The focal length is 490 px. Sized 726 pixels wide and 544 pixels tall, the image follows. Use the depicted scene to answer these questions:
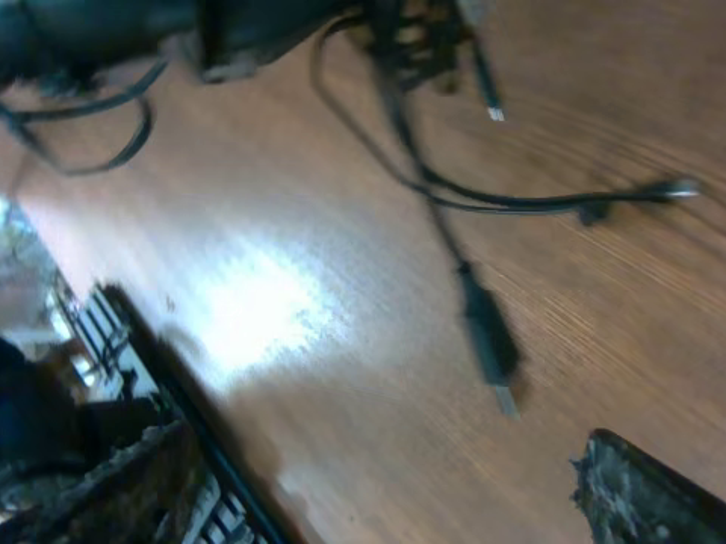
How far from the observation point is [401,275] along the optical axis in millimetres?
340

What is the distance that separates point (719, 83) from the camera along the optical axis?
0.778 feet

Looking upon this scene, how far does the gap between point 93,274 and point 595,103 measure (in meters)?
0.572

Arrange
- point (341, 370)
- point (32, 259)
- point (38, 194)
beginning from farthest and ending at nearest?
point (32, 259)
point (38, 194)
point (341, 370)

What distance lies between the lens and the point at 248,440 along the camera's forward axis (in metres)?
0.413

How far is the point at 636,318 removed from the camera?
9.79 inches

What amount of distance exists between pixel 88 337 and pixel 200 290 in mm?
167

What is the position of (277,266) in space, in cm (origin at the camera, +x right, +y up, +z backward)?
(-7.0, 0.4, -41.5)

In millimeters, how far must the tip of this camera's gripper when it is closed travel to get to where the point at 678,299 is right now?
211

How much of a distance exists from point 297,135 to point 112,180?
30.2 cm

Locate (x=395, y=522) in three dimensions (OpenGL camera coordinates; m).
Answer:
(0.022, -0.164, -0.321)

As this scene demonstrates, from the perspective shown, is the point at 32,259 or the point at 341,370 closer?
the point at 341,370

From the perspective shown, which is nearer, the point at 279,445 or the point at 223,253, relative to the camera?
the point at 279,445

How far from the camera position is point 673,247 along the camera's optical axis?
0.242m

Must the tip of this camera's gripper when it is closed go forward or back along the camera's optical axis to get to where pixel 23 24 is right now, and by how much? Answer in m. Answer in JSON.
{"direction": "forward", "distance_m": 0.048}

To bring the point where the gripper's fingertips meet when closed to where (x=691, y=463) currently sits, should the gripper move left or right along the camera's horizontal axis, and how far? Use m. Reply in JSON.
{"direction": "right", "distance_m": 0.154}

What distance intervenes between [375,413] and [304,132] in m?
0.235

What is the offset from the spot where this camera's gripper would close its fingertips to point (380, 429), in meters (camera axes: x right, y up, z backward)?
(0.006, -0.074, -0.242)

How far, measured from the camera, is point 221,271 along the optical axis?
458 millimetres

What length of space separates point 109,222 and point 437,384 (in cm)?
46.4

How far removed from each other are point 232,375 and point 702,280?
0.356 m

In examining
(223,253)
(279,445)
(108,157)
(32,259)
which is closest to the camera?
(279,445)

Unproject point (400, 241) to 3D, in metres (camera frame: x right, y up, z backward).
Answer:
(0.027, 0.022, -0.345)

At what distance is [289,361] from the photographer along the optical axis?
394 mm

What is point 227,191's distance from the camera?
0.468m

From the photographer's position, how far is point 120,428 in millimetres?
399

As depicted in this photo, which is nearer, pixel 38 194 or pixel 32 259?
pixel 38 194
